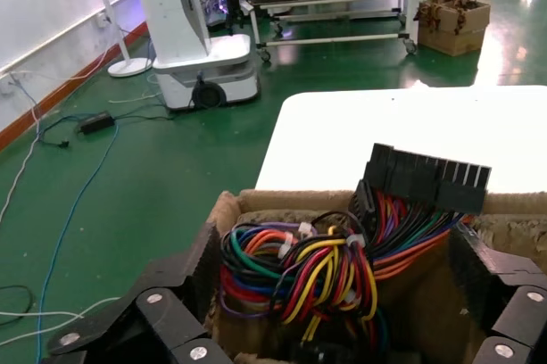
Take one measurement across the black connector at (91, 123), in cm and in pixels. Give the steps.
Actual span ≈ 21.7 cm
Edge pixels: (78, 128), (112, 117)
Span in the image = √((112 − 78)² + (128 − 117)²) = 36 px
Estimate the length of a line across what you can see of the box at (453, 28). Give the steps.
Actual span ≈ 44.4 cm
Edge pixels: (419, 30), (485, 27)
Span in the image = √((485 − 419)² + (30 − 27)²) = 66 px
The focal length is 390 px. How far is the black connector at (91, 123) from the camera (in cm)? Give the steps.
Distance from the camera = focal length × actual span / span in the image = 390 × 21.7 / 36 = 235.1 cm
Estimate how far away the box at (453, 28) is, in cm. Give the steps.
Distance from the camera = focal length × actual span / span in the image = 390 × 44.4 / 66 = 262.4 cm
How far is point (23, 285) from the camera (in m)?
1.549
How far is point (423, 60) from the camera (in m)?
2.700
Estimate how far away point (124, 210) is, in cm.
184.1
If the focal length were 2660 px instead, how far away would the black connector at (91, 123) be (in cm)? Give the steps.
Distance from the camera = focal length × actual span / span in the image = 2660 × 21.7 / 36 = 1603.4 cm
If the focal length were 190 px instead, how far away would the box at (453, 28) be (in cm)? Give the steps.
Distance from the camera = focal length × actual span / span in the image = 190 × 44.4 / 66 = 127.8 cm
